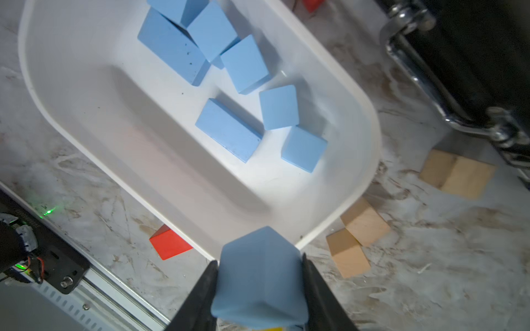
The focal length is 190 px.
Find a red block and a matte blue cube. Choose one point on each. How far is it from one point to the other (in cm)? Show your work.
Red block: at (170, 245), depth ≈ 20.3 cm
Matte blue cube: at (260, 298), depth ≈ 6.7 cm
Offset across the image ≈ 10.6 cm
Depth offset = 20.3 − 6.7 = 13.6 cm
Straight-line distance = √(offset across the image² + depth offset²) = √(10.6² + 13.6²) = 17.2 cm
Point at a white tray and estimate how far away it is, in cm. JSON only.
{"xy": [122, 106], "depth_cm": 18.5}
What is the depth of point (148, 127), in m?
0.196
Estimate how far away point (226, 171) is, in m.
0.202
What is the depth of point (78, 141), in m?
0.142
